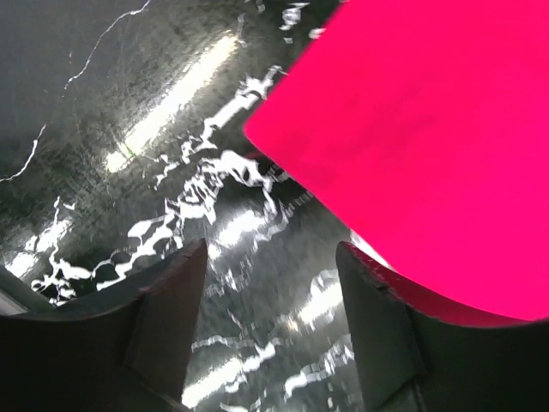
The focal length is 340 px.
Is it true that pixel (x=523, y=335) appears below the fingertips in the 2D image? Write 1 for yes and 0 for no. 1
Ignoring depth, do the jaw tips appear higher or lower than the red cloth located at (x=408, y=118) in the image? lower
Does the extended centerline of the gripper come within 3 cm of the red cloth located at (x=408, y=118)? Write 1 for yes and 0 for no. 0
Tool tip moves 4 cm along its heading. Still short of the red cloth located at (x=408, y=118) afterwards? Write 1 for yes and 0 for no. 1
